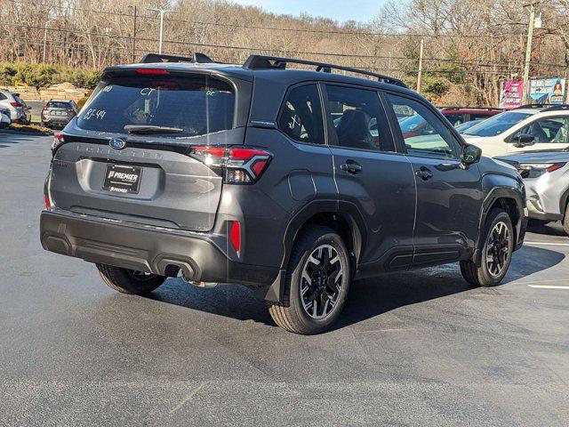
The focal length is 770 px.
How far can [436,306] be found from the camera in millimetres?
6730

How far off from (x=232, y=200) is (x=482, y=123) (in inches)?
465

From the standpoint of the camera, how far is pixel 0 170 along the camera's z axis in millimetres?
16469

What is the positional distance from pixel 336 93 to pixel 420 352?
2.00 m

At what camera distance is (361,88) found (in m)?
6.08

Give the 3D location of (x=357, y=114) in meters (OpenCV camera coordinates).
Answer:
(0.57, -0.77, 5.95)

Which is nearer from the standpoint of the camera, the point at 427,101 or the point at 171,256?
the point at 171,256

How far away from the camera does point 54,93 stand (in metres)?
63.2

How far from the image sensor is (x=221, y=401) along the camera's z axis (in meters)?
4.16

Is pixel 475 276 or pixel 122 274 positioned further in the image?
pixel 475 276

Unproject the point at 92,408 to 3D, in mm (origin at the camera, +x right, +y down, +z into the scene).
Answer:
(-989, 1007, 3963)

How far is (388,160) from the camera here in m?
5.98

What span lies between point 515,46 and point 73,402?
68578 mm

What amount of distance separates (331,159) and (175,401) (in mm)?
2125

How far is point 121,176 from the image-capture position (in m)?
5.13

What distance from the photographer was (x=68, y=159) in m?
5.41

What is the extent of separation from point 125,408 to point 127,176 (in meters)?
1.70

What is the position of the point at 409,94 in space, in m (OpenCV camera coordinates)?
(1.08, -1.03, 6.65)

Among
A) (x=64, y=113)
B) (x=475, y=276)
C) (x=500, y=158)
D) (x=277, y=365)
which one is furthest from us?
(x=64, y=113)

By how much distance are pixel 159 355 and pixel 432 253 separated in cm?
271

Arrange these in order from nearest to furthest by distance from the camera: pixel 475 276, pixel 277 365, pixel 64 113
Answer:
1. pixel 277 365
2. pixel 475 276
3. pixel 64 113

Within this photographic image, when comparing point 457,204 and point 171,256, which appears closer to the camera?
point 171,256

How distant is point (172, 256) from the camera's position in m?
4.88
